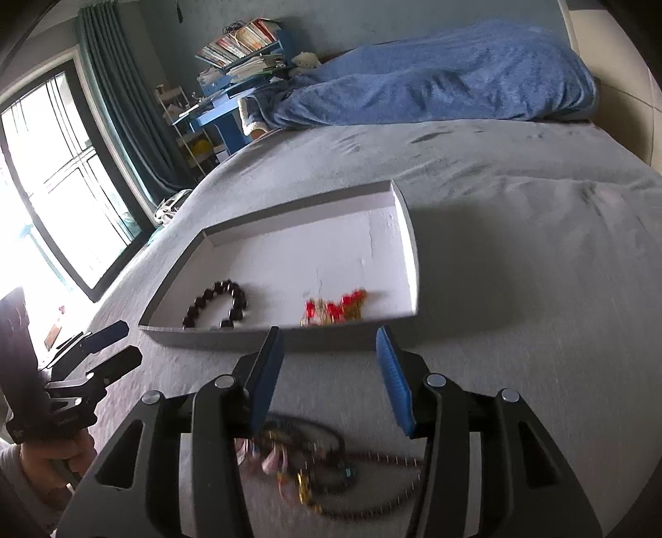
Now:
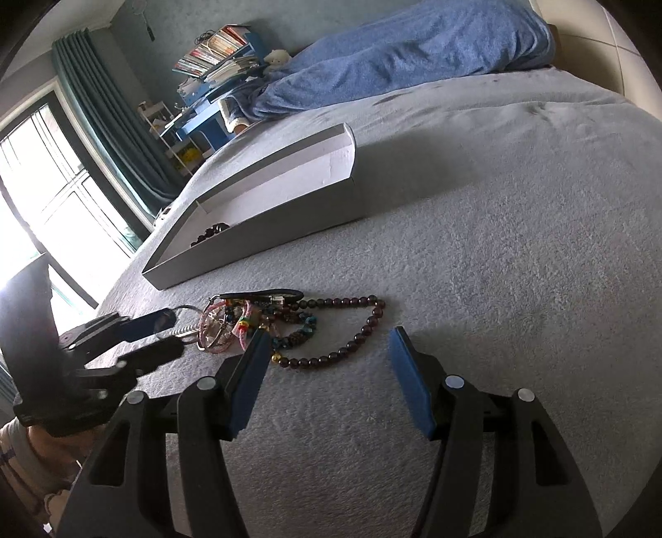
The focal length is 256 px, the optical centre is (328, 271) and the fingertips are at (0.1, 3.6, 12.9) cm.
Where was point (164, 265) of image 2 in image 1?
[165, 332]
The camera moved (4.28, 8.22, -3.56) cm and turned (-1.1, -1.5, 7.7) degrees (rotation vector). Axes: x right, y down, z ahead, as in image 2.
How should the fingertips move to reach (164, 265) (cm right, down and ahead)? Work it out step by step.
Match in image 1: (165, 332)
Lens distortion: too large to triangulate
Depth ~ 25.0 cm
Right of the camera ~ -18.8 cm
Down from the camera ~ -0.6 cm
Offset = (right, down, depth) - fingertips = (-18.8, -0.6, 25.0) - (0.1, 3.6, 12.9) = (-18.9, -4.2, 12.1) cm
Between the fingers? no
